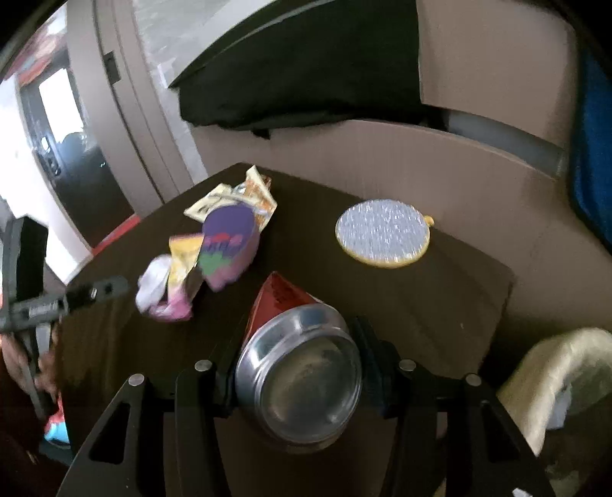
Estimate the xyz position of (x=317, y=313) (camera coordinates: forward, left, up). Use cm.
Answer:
(8.7, -0.5, -2.0)

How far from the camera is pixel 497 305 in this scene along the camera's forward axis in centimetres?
16.6

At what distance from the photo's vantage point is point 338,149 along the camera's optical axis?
0.300 m

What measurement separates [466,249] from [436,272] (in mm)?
58

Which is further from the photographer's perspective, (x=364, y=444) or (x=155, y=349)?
(x=155, y=349)

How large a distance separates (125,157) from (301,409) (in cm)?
90.1

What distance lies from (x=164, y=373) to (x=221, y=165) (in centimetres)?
63.2

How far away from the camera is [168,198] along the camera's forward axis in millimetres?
775

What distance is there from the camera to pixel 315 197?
342mm

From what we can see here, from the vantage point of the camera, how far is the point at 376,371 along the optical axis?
0.254ft

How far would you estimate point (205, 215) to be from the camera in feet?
1.144

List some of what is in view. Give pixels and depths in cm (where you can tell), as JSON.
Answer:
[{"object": "round glittery coaster", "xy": [383, 231], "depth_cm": 24.4}, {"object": "brown desk", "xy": [440, 306], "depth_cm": 18.2}, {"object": "crushed red drink can", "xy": [295, 367], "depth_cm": 7.8}, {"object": "pale trash bag", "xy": [551, 382]}]

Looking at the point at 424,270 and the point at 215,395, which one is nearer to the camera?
the point at 215,395

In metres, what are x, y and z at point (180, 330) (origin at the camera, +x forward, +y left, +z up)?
(0.212, 0.127, -0.074)

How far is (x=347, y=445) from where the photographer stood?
121 mm

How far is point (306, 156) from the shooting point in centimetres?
35.7

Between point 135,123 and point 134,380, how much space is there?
2.851 ft

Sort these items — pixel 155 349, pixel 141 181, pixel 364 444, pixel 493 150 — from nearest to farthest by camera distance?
pixel 364 444, pixel 493 150, pixel 155 349, pixel 141 181
